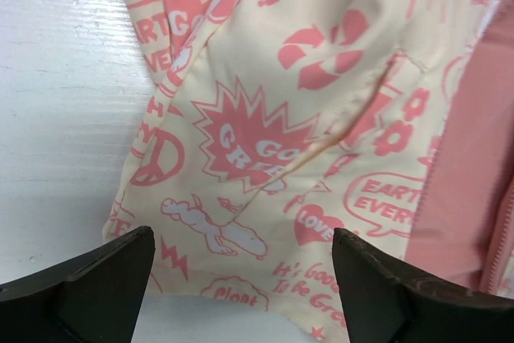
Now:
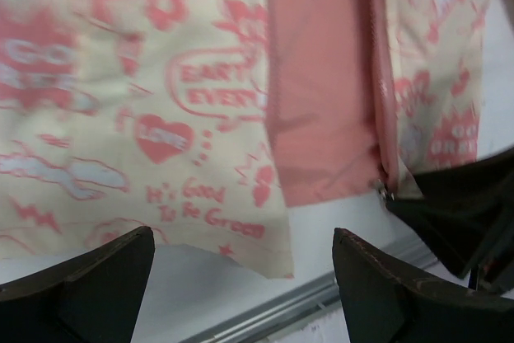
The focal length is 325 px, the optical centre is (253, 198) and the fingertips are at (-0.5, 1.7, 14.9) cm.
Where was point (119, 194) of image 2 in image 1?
[251, 259]
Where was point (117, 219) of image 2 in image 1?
[234, 277]
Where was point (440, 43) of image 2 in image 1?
out of view
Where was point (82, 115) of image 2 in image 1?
[264, 193]
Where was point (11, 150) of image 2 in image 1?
[185, 200]
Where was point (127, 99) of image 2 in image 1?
[308, 190]
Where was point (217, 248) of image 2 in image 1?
[309, 328]
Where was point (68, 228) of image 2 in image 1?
[194, 275]
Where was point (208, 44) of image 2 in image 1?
[403, 171]
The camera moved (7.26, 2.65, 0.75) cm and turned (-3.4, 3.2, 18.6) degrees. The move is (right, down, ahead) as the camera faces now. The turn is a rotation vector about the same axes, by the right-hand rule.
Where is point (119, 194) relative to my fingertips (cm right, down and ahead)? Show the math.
Match in image 1: (251, 259)
Lens distortion: small
With the camera's turn undone = (251, 259) rotated by (3.4, -3.2, -18.6) degrees = (250, 240)
Disparity in x = 250 - 119 = 131 px
Pixels from centre = 250 - 253 = -3 px
Depth = (focal length * move right - pixels from centre * move ahead) / disparity = (325 * 7.26 - (-3) * 0.75) / 131 = (2359.5 - (-2.25)) / 131 = 2361.75 / 131 = 18.0 cm
Right of the camera = (x - centre x) * depth / focal length = (119 - 253) * 18.0 / 325 = -7.4 cm
Down from the camera = (y - centre y) * depth / focal length = (194 - 198) * 18.0 / 325 = -0.2 cm
From the fingertips = (right, down, depth) - fingertips = (-7.4, -0.2, 18.0) - (-0.5, 1.7, 14.9) = (-6.9, -1.9, 3.1) cm
If I closed now, would that point be between the fingertips? no
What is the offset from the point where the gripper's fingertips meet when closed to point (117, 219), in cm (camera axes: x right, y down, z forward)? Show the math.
Match in image 1: (234, 277)
Lens distortion: small
With the camera's turn undone = (234, 277) rotated by (3.4, -3.2, -18.6) degrees = (239, 262)
Disparity in x = 239 - 117 = 122 px
Pixels from centre = 239 - 253 = -14 px
Depth = (focal length * move right - pixels from centre * move ahead) / disparity = (325 * 7.26 - (-14) * 0.75) / 122 = (2359.5 - (-10.5)) / 122 = 2370 / 122 = 19.4 cm
Right of the camera = (x - centre x) * depth / focal length = (117 - 253) * 19.4 / 325 = -8.1 cm
Down from the camera = (y - centre y) * depth / focal length = (219 - 198) * 19.4 / 325 = 1.3 cm
From the fingertips = (right, down, depth) - fingertips = (-8.1, 1.3, 19.4) - (-0.5, 1.7, 14.9) = (-7.6, -0.4, 4.5) cm
If I closed now, would that point be between the fingertips? no
